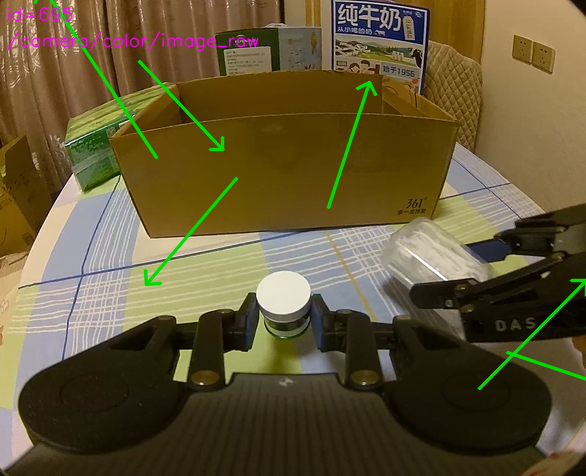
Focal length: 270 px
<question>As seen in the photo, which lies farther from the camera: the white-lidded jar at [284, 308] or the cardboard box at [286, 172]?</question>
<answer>the cardboard box</answer>
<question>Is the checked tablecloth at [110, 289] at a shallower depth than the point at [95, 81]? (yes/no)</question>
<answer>yes</answer>
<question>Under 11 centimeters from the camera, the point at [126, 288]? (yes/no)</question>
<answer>no</answer>
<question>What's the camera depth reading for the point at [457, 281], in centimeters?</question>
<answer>14 centimeters</answer>
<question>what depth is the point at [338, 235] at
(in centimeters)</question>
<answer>29 centimeters</answer>
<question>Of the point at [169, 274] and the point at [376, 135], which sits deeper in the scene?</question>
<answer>the point at [169, 274]</answer>
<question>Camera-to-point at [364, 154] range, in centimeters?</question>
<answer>23 centimeters</answer>
